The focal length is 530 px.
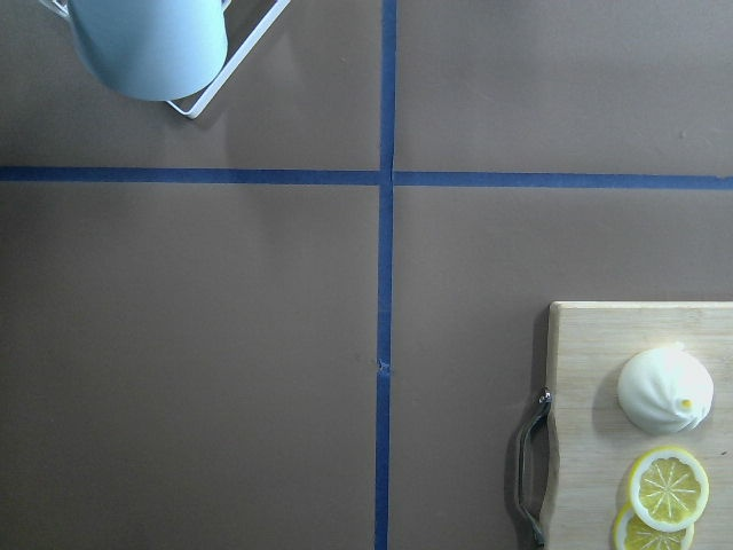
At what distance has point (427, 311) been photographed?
380 millimetres

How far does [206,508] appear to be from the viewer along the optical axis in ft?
1.275

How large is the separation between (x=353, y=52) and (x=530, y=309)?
0.219 m

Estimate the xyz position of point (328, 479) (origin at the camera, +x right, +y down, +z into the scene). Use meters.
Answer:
(-0.028, 0.147, 0.389)

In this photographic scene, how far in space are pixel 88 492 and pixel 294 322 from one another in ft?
0.640

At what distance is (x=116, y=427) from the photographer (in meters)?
0.382

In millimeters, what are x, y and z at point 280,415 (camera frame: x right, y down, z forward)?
(-63, 99, 384)

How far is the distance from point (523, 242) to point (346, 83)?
0.166m

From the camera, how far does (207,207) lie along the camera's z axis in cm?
37.1

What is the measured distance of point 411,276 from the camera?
14.88 inches

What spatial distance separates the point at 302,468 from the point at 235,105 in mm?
261

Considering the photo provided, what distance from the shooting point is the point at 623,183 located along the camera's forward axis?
1.232ft

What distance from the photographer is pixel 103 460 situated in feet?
1.259

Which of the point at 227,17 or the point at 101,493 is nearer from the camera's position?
the point at 227,17

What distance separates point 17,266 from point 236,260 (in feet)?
0.501

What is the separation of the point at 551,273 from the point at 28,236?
1.208 feet

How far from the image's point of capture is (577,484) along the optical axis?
37.7cm

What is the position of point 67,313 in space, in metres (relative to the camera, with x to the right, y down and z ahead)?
(-0.211, 0.025, 0.375)

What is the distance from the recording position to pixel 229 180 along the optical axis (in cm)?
37.0
